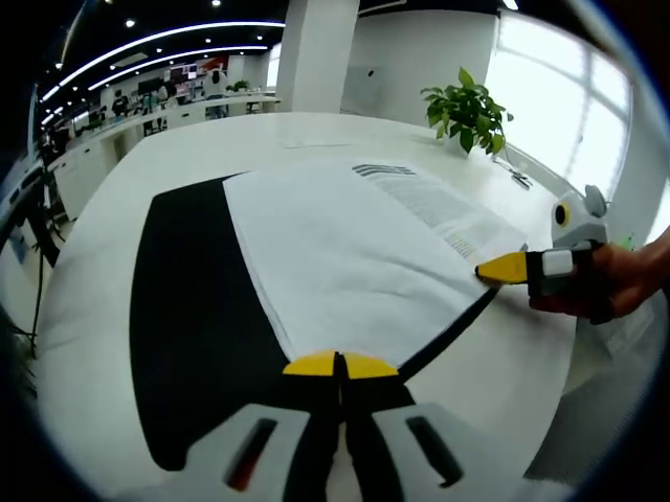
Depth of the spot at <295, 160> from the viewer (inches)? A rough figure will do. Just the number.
14

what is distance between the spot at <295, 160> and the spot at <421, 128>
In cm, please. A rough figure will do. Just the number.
129

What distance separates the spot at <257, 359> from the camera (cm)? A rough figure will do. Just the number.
11

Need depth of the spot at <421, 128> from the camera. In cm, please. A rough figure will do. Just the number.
125

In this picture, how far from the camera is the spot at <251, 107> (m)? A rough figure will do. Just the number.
4.00

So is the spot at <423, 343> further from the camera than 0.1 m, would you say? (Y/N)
Y.

